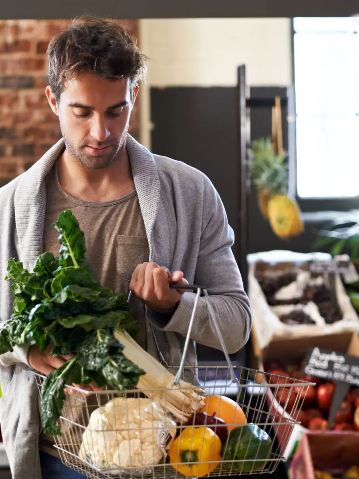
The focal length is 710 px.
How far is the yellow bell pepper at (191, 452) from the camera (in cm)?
137.3
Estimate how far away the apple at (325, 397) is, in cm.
327.5
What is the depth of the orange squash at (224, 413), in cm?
153.0
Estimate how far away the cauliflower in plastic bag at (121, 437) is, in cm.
137.2
